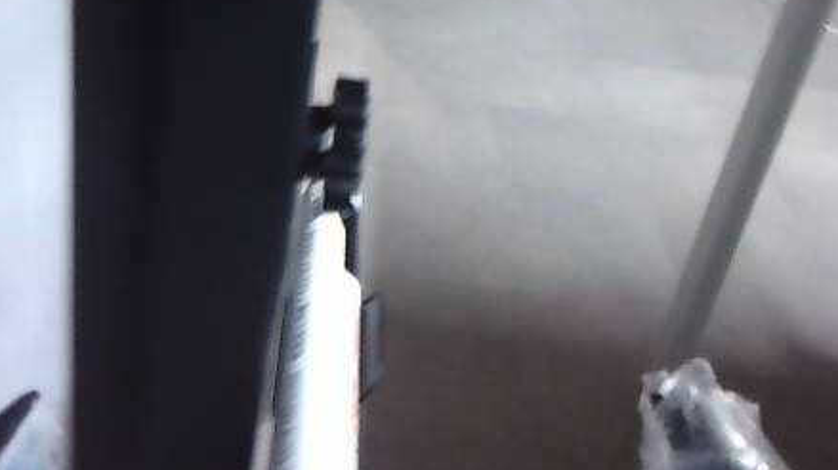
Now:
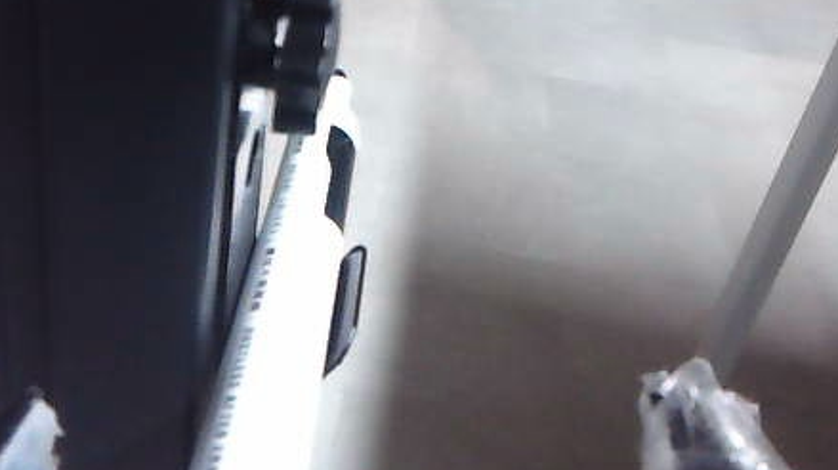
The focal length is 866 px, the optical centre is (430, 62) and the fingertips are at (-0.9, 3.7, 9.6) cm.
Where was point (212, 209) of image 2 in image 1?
[281, 282]
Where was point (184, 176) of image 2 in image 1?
[260, 260]
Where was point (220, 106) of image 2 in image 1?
[289, 204]
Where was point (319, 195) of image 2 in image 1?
[339, 254]
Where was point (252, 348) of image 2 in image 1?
[300, 389]
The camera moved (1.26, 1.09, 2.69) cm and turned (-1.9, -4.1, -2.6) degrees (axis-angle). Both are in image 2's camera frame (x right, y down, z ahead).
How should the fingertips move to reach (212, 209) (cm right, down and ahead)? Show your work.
Match in image 1: (281, 282)
Lens distortion: small
Corrected for the turn = (281, 282) rotated by (1.9, 4.1, 2.6) degrees = (336, 244)
Shift in x = 336 − 212 = 124 px
Pixels from centre = 336 − 430 = -94 px
Depth = (focal length × move right − pixels from centre × move ahead) / shift = (866 × 1.26 − (-94) × 2.69) / 124 = (1091.16 − (-252.86)) / 124 = 1344.02 / 124 = 10.8 cm
Right of the camera = (x − centre x) × depth / focal length = (212 − 430) × 10.8 / 866 = -2.7 cm
Down from the camera = (y − centre y) × depth / focal length = (209 − 62) × 10.8 / 866 = 1.8 cm
Offset = (right, down, depth) − fingertips = (-2.7, 1.8, 10.8) − (-0.9, 3.7, 9.6) = (-1.8, -1.9, 1.2) cm
Would the fingertips close on that exact spot? no
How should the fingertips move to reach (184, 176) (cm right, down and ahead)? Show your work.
Match in image 1: (260, 260)
Lens distortion: small
Corrected for the turn = (260, 260) rotated by (1.9, 4.1, 2.6) degrees = (317, 222)
Shift in x = 317 − 184 = 133 px
Pixels from centre = 317 − 430 = -113 px
Depth = (focal length × move right − pixels from centre × move ahead) / shift = (866 × 1.26 − (-113) × 2.69) / 133 = (1091.16 − (-303.97)) / 133 = 1395.13 / 133 = 10.5 cm
Right of the camera = (x − centre x) × depth / focal length = (184 − 430) × 10.5 / 866 = -3.0 cm
Down from the camera = (y − centre y) × depth / focal length = (176 − 62) × 10.5 / 866 = 1.4 cm
Offset = (right, down, depth) − fingertips = (-3.0, 1.4, 10.5) − (-0.9, 3.7, 9.6) = (-2.1, -2.3, 0.9) cm
Would the fingertips close on that exact spot? no
